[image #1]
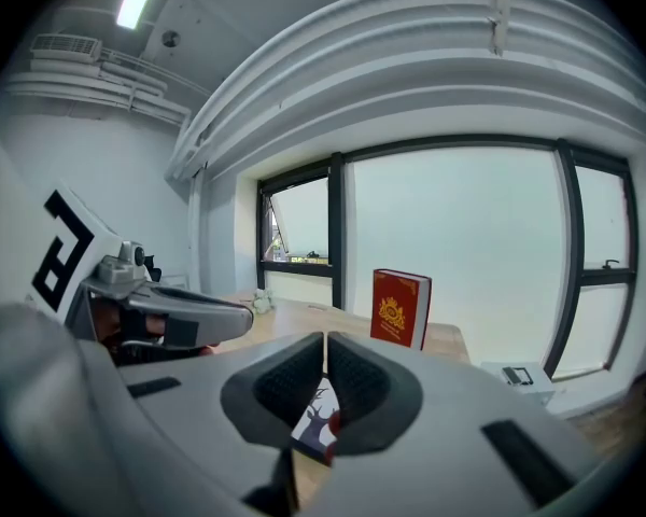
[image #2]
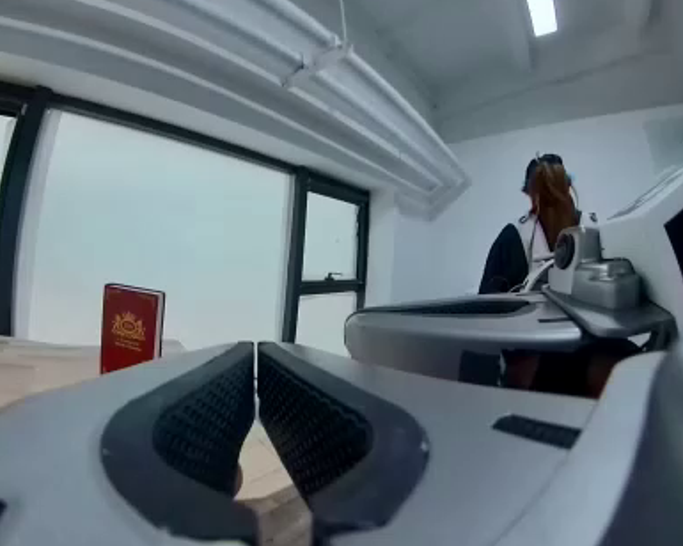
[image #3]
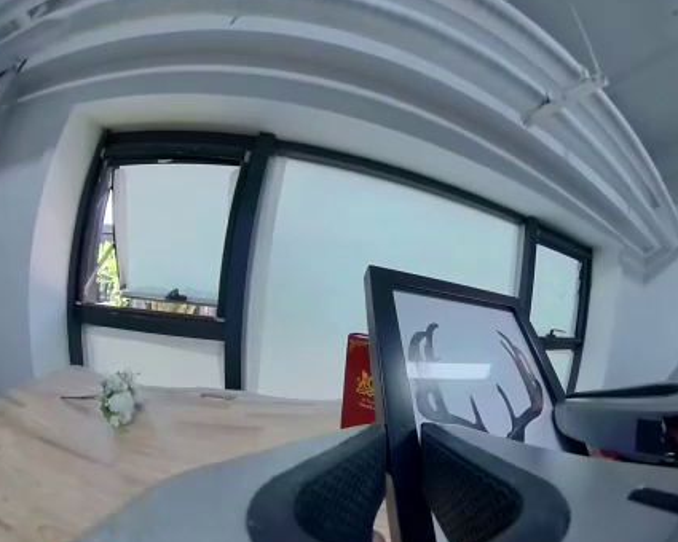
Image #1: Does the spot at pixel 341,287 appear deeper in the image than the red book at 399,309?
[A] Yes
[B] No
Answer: A
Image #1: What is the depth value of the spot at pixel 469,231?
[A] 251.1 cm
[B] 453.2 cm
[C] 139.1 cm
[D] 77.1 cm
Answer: D
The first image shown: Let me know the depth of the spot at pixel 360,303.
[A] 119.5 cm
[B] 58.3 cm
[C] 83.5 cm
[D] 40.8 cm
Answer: A
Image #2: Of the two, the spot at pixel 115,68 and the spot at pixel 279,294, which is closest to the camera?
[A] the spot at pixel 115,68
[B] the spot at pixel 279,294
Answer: A
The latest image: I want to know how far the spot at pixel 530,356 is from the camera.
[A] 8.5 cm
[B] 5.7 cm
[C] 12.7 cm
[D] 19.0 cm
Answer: C
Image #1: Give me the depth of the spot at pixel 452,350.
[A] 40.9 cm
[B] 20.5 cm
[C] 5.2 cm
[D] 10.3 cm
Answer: A
